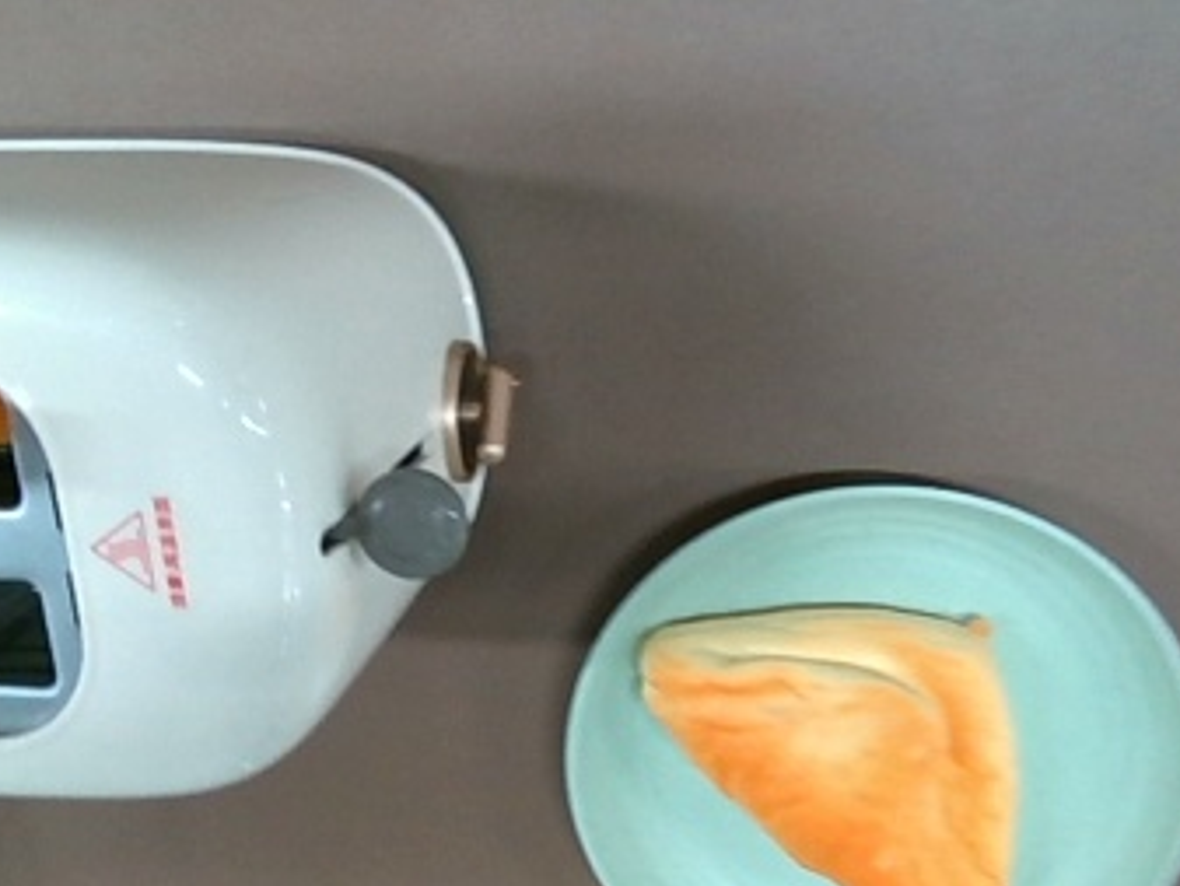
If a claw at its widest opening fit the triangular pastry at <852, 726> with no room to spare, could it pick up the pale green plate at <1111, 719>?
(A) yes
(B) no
B
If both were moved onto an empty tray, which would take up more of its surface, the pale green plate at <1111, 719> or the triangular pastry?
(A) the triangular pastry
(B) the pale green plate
B
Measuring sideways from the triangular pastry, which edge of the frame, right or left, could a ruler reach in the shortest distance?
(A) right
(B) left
A
